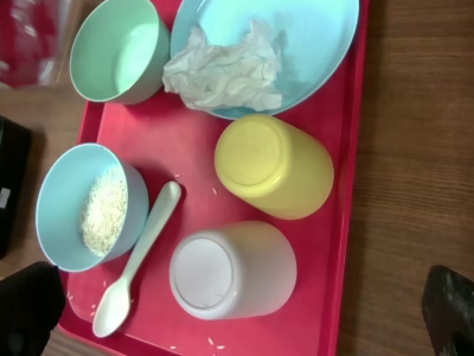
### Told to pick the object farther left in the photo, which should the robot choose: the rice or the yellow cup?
The rice

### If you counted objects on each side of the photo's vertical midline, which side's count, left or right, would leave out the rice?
Right

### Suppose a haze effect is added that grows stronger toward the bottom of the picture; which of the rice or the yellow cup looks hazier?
The rice

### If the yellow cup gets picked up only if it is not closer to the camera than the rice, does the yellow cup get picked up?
No

